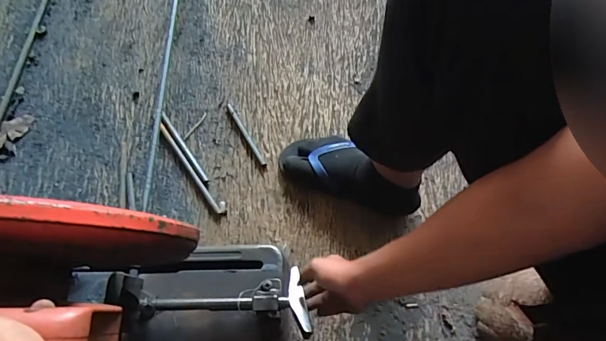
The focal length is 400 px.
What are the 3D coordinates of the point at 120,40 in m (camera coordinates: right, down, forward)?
(-0.403, -0.287, 0.874)

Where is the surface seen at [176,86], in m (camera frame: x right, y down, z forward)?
(-0.265, -0.175, 0.828)

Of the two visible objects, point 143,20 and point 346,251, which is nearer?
point 346,251

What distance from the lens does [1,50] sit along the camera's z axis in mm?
886

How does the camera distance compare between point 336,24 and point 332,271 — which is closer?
point 332,271

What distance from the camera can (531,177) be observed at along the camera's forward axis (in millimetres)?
322

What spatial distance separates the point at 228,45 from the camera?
858mm

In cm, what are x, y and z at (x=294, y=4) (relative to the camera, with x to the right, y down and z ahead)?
(-2.0, -36.9, 88.3)

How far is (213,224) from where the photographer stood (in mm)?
721

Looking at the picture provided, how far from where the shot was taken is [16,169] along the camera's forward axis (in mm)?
782

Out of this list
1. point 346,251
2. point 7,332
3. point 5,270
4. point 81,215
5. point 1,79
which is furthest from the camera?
point 1,79

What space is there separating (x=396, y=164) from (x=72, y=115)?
683 mm

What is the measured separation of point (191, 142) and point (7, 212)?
0.512m

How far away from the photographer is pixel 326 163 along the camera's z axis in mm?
693

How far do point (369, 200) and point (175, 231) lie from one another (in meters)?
0.381

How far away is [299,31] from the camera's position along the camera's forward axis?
2.826 ft

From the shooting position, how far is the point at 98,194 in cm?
75.8

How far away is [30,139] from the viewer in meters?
0.808

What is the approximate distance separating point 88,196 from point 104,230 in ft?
1.680

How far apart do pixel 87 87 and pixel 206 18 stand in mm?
292

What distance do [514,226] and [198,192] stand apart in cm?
55.2

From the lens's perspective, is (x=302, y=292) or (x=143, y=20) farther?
(x=143, y=20)

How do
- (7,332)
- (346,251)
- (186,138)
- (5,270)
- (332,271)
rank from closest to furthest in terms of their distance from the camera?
1. (7,332)
2. (5,270)
3. (332,271)
4. (346,251)
5. (186,138)
